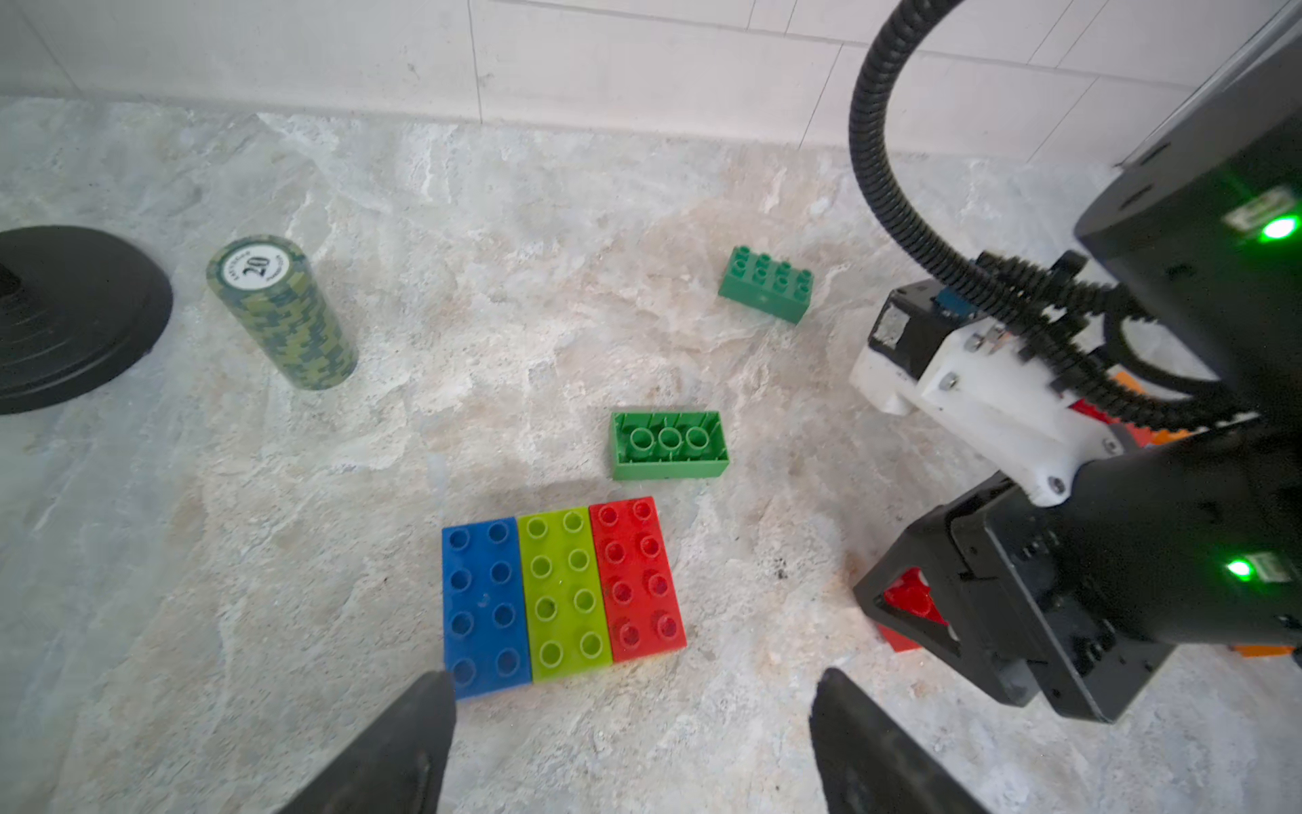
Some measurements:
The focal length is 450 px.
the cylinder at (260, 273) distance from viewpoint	20 centimetres
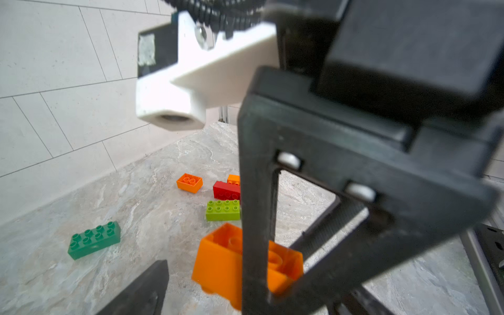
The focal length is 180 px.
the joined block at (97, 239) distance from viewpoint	28 centimetres
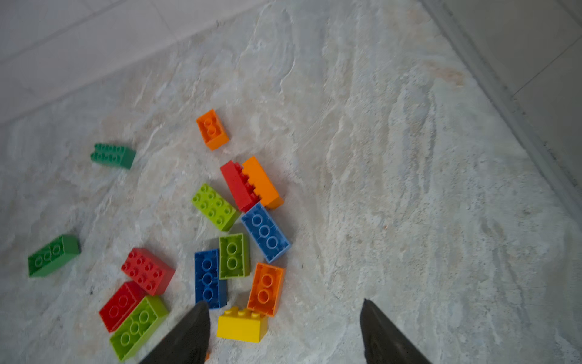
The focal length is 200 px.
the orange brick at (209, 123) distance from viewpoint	32 centimetres
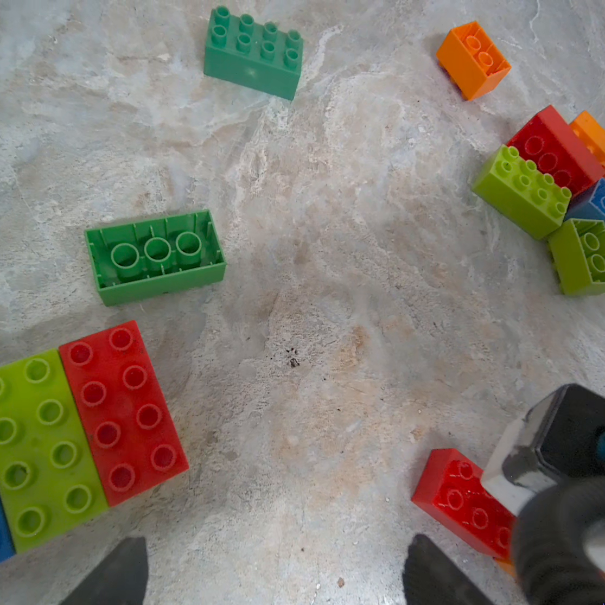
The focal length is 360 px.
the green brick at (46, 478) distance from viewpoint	13 centimetres
